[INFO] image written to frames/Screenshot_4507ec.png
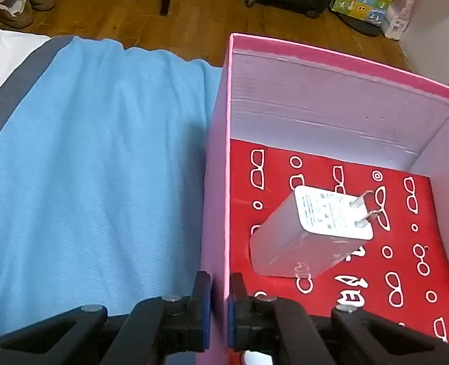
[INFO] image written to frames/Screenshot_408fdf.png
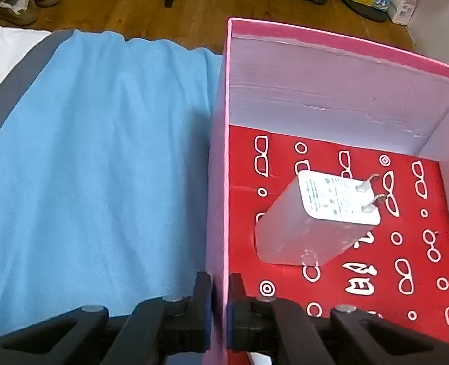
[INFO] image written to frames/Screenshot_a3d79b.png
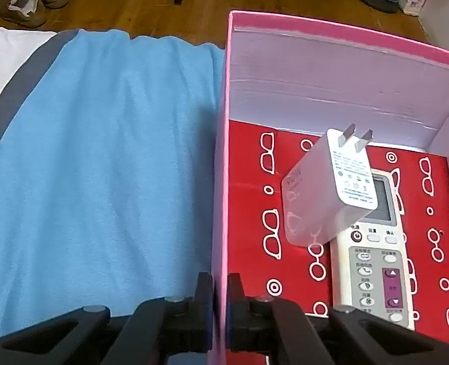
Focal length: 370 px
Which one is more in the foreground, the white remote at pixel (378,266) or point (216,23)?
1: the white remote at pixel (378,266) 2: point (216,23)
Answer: 1
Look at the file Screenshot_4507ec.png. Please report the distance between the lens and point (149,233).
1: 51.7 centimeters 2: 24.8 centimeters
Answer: 2
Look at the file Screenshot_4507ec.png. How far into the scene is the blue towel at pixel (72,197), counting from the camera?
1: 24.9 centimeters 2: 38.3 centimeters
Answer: 1
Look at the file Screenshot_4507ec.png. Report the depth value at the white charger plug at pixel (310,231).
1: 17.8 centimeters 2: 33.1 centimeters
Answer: 1
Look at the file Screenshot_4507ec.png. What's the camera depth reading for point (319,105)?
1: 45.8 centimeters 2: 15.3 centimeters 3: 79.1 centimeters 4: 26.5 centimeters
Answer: 4
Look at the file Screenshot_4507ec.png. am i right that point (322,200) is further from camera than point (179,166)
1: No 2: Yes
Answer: 1
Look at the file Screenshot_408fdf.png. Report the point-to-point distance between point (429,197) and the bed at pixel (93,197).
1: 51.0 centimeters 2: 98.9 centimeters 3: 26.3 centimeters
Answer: 3
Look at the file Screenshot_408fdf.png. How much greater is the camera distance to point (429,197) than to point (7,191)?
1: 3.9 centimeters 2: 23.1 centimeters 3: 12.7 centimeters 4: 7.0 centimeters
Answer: 1
